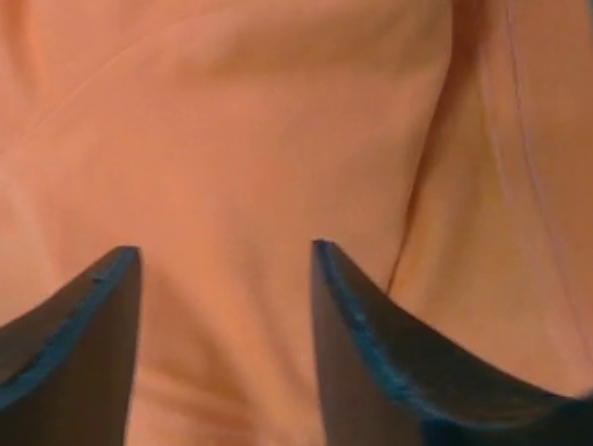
The surface at <408, 318> nearer to the lens than the surface at <322, 90>? Answer: Yes
Looking at this photo, is the surface at <437, 83> or the surface at <37, 78> farther from where the picture was taken? Use a full sentence. Answer: Seen from the camera, of the surface at <437, 83> and the surface at <37, 78> the further one is the surface at <37, 78>.
Tell me how far into the scene the surface at <123, 379> sits, measured from the camera. Use a full sentence. Answer: From the look of it, the surface at <123, 379> is 12.1 centimeters from the camera.
How far is the surface at <522, 351> from the surface at <408, 318>? Use a full sentence. Answer: The Euclidean distance from the surface at <522, 351> to the surface at <408, 318> measures 13.5 centimeters.
the surface at <458, 334> further than 13 centimeters from cam Answer: Yes
